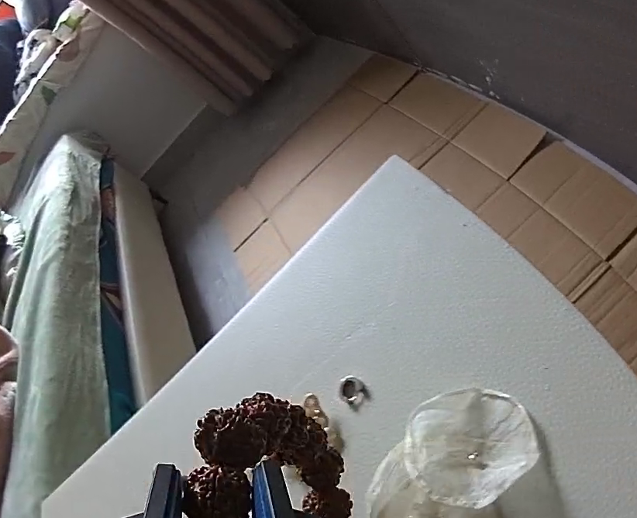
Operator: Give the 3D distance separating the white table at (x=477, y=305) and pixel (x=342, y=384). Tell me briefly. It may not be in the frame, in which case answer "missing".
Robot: ~7.8 cm
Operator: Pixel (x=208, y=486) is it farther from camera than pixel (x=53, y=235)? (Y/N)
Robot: N
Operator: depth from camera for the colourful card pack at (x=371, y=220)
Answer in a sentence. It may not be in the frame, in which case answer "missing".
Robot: missing
